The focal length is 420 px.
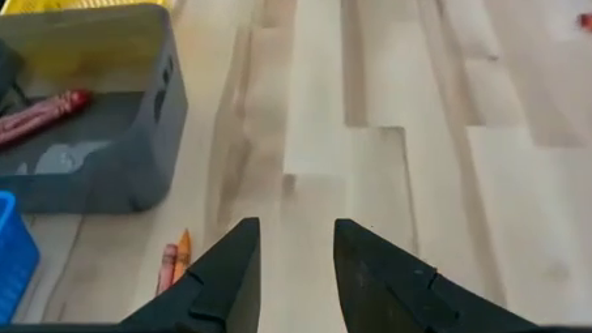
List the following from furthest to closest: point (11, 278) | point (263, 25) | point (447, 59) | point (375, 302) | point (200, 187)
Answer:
point (263, 25)
point (447, 59)
point (200, 187)
point (11, 278)
point (375, 302)

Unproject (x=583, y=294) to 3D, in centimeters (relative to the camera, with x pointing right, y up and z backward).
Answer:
(15.8, -7.1, -24.7)

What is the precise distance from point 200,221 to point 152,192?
0.039m

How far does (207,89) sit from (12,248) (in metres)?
0.192

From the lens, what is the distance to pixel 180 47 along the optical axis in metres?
0.398

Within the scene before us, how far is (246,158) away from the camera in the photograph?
0.315 m

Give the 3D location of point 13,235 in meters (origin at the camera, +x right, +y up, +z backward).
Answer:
(-0.170, -0.042, -0.239)

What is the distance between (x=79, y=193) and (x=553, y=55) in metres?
0.377

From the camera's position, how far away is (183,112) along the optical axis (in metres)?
0.333

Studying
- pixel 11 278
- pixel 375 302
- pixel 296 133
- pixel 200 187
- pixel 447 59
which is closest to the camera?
pixel 375 302

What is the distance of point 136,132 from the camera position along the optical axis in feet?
0.782

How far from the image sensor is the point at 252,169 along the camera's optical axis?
30.9cm

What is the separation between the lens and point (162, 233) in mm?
282

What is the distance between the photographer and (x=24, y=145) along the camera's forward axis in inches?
13.18

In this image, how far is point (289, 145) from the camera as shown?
1.050 feet

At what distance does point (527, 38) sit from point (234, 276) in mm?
384

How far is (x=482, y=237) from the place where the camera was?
27.0cm

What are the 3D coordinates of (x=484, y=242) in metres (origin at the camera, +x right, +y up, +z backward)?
(0.113, -0.046, -0.267)

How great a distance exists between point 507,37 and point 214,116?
25.8 cm

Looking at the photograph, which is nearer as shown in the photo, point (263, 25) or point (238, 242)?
point (238, 242)

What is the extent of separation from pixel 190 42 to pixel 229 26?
42mm

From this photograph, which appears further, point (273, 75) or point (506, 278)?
point (273, 75)

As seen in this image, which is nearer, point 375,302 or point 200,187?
point 375,302
